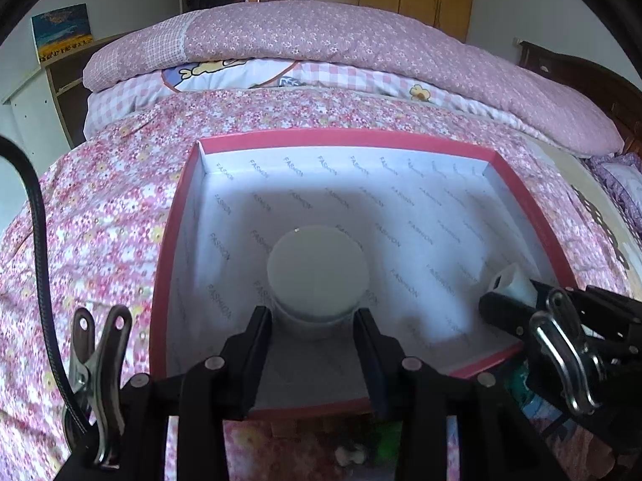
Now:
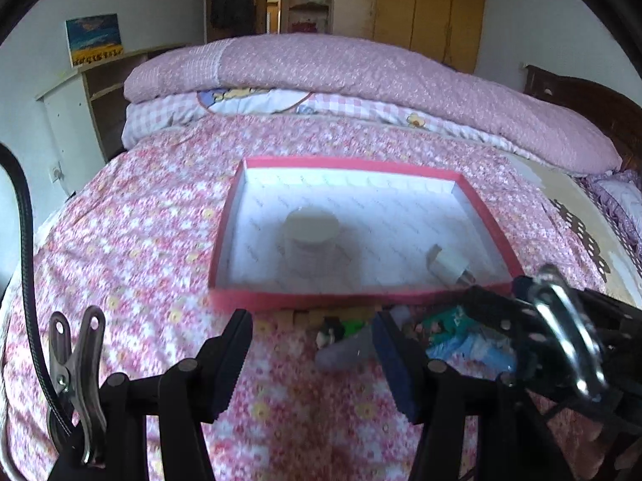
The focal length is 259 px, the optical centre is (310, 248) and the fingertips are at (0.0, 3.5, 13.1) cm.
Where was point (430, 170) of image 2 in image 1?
[459, 146]
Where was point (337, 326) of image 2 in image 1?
[368, 440]
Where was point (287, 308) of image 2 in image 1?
[287, 416]
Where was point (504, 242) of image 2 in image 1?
[555, 248]
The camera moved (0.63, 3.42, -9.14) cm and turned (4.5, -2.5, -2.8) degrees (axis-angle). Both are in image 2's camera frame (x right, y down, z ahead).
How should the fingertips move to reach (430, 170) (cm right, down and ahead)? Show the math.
Match in image 1: (459, 146)
Lens distortion: too large to triangulate
Depth ≈ 29.1 cm
Right of the camera ≈ 15.2 cm
Down from the camera ≈ -9.9 cm
Offset = (right, down, depth) - fingertips = (15.2, -9.9, 29.1) - (0.0, 3.5, 13.1) = (15.2, -13.4, 16.0) cm
Is that point where the fingertips would close? no
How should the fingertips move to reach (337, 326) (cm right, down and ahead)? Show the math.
Match in image 1: (368, 440)
Lens distortion: too large to triangulate
Depth ≈ 16.0 cm
Right of the camera ≈ 1.7 cm
Down from the camera ≈ 5.0 cm
Offset = (right, down, depth) - fingertips = (1.7, 5.0, 16.0) - (0.0, 3.5, 13.1) = (1.7, 1.5, 2.9) cm
Is that point where the fingertips would close? no
